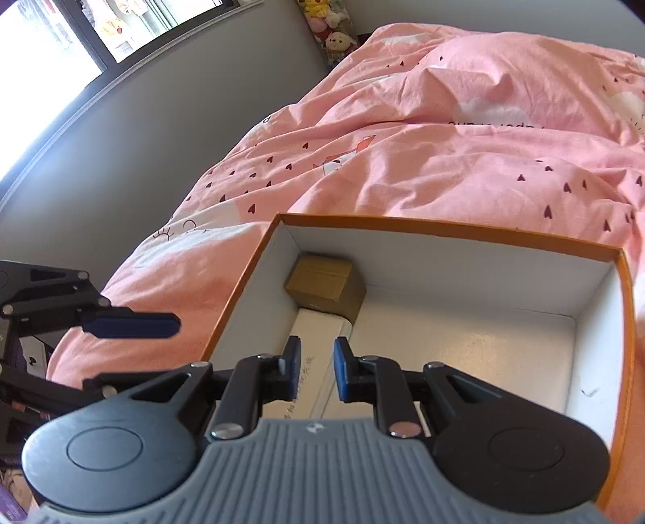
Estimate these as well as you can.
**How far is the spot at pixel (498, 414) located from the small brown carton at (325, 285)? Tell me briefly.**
Around 9.3 inches, point to point.

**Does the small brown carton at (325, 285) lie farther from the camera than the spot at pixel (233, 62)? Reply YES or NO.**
NO

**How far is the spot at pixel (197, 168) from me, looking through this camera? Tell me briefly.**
Looks like 52.2 inches.

